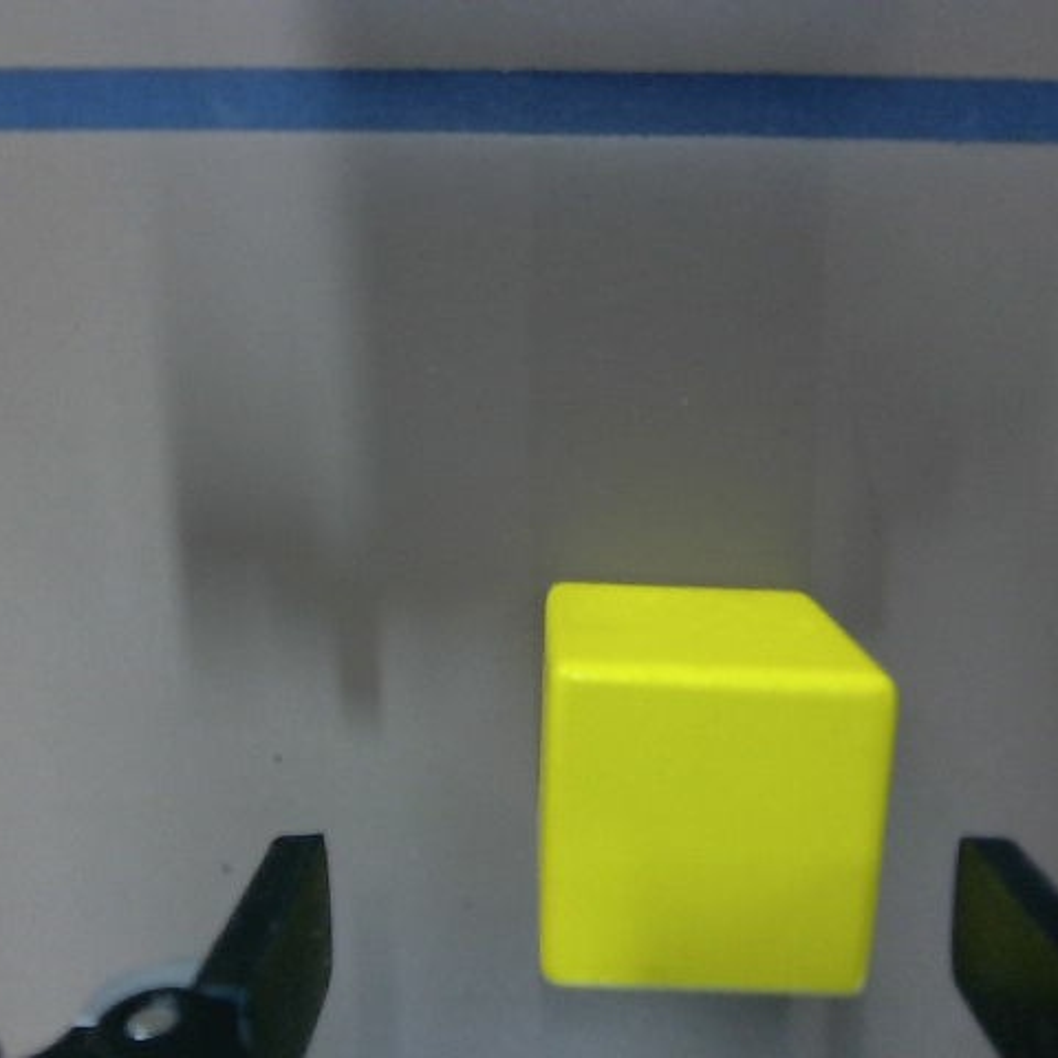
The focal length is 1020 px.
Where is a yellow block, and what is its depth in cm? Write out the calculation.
Pixel: (715, 794)
Opposite edges: (540, 783), (886, 796)
Size in pixels = √((886 − 540)² + (796 − 783)²) = 346 px
Real size ≈ 4.8 cm
Depth = focal length × real size ÷ size in pixels = 1020 × 4.8 ÷ 346 = 14.2 cm
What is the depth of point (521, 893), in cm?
20.2
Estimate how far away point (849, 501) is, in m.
0.185
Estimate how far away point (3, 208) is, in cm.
17.6
